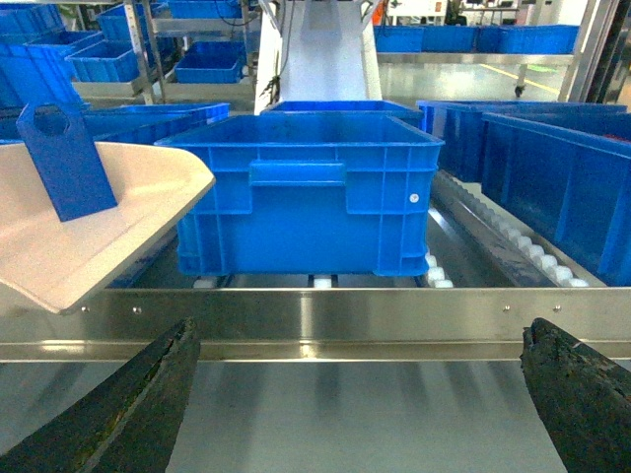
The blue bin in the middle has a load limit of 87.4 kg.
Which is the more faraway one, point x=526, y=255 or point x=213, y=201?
point x=526, y=255
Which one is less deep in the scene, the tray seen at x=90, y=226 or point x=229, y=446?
the tray seen at x=90, y=226
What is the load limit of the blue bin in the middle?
The load limit of the blue bin in the middle is 87.4 kg.
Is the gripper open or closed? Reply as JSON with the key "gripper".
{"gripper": "open"}
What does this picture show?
Large blue bins and a tilted tan panel sit around a metal-framed conveyor, with two dark gripper fingers at the lower edges of the view.
